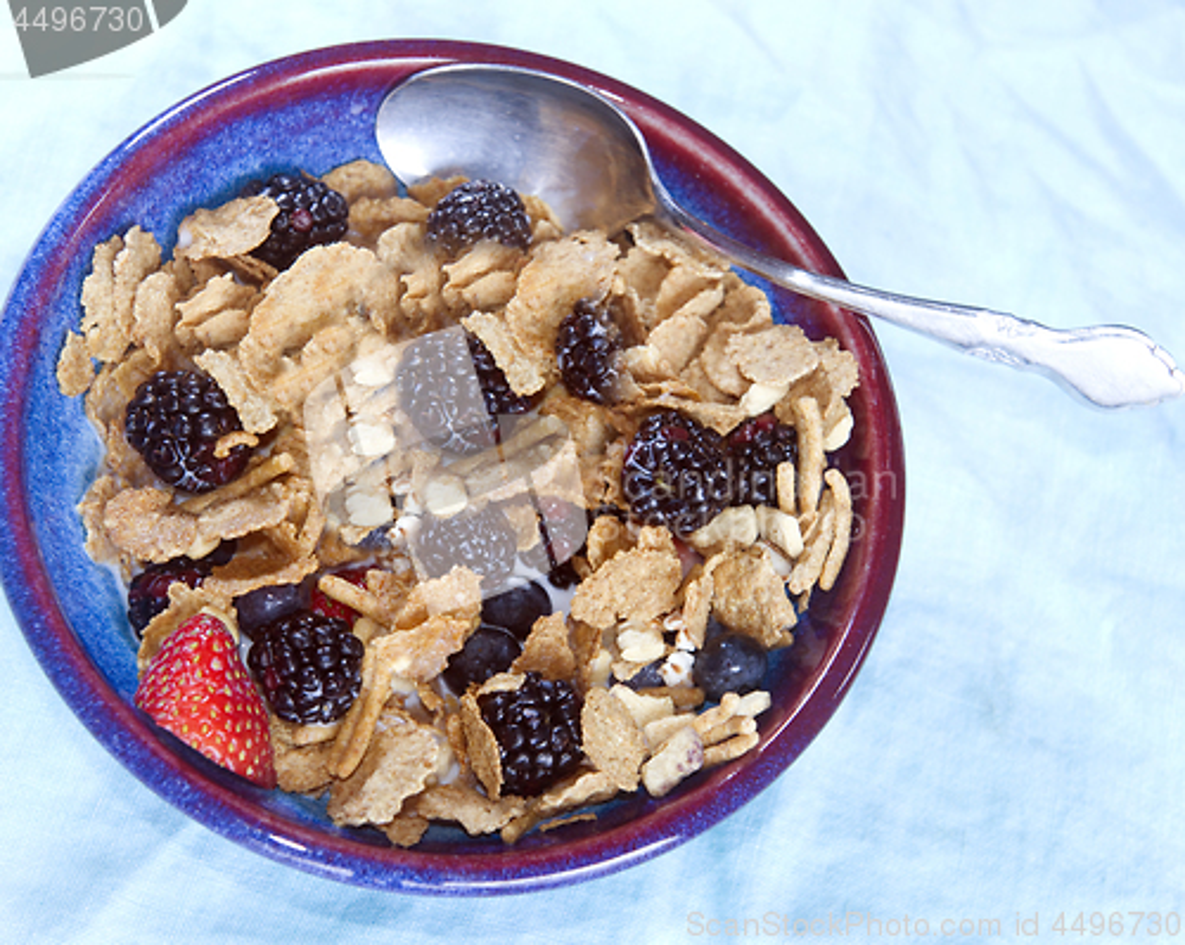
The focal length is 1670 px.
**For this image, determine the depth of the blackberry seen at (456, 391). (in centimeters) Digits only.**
30

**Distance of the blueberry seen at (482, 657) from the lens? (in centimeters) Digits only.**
31

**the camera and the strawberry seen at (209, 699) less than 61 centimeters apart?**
Yes

